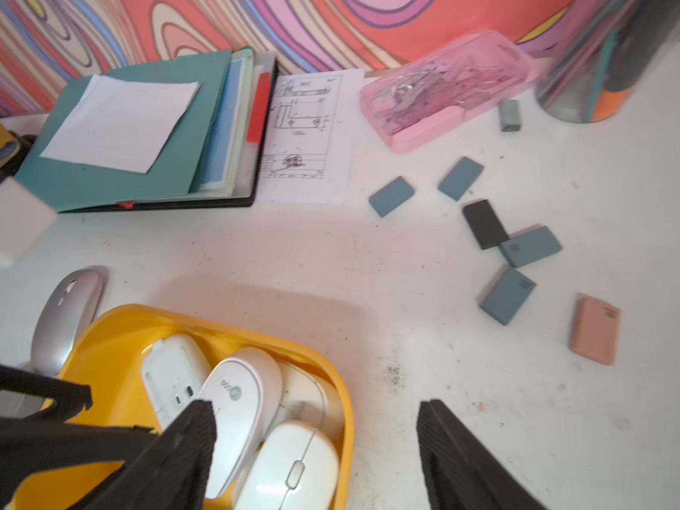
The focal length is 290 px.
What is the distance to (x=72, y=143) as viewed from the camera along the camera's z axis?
15.26 inches

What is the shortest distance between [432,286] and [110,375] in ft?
1.098

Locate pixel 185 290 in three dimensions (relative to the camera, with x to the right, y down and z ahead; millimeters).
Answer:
(-179, 37, 318)

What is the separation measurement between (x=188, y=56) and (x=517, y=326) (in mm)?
554

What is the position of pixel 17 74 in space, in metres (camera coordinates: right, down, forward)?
(-0.573, -0.300, 0.466)

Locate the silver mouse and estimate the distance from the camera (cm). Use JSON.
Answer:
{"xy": [69, 309], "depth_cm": 29.8}

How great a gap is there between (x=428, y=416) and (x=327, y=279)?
219 millimetres

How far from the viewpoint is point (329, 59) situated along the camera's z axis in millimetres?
433

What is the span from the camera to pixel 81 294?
1.012ft

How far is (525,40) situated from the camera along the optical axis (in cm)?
40.1

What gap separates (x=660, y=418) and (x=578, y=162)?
0.755ft

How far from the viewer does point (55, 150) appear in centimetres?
38.6

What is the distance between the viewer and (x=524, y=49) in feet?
1.340

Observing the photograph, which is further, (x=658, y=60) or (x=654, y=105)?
(x=654, y=105)

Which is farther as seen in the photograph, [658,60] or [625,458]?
[658,60]

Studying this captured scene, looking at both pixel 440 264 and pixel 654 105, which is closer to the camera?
pixel 440 264

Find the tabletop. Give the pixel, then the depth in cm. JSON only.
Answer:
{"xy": [280, 273], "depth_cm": 31.3}

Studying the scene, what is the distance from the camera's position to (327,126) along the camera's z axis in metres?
0.393

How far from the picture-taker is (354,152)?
1.210 feet
